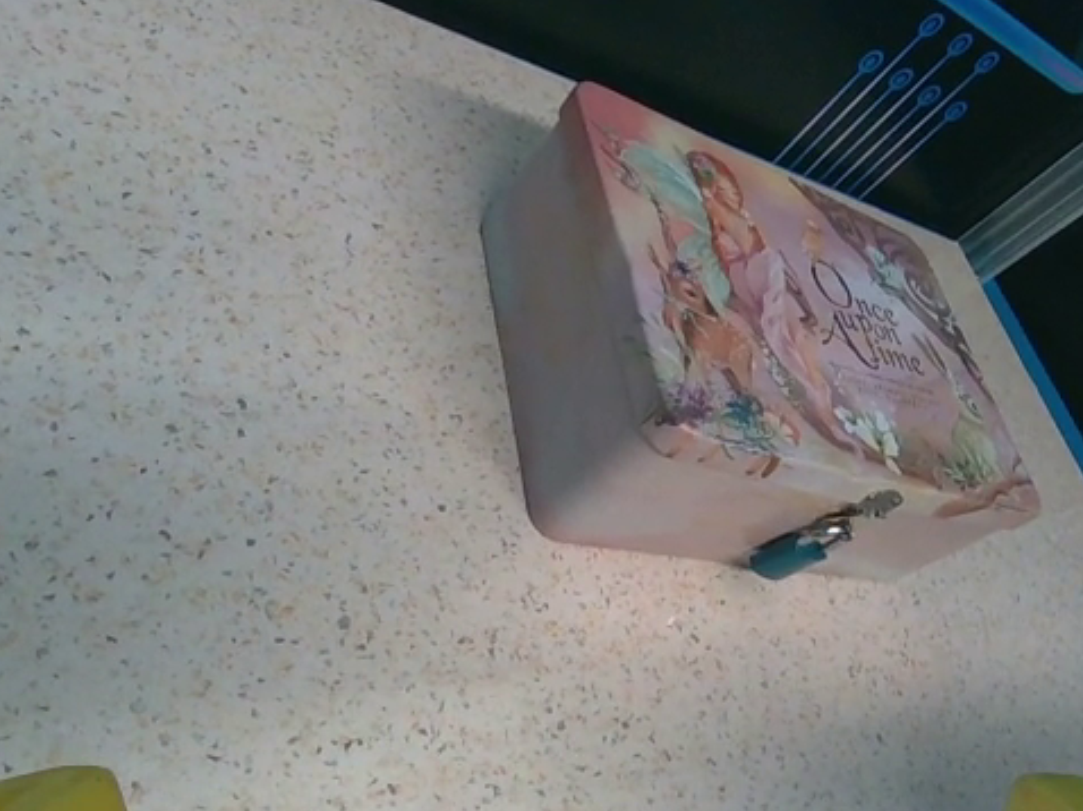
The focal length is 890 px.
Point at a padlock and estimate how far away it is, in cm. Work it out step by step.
Position in the image: (800, 551)
Endpoints: (753, 571), (903, 501)
Apparent size = √((903 - 753)² + (571 - 501)²) = 166 px
Real size ≈ 7.1 cm
Depth = focal length · real size / apparent size = 890 · 7.1 / 166 = 38.1 cm
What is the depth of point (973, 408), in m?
0.43
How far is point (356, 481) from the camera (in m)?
0.31
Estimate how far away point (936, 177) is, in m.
0.76
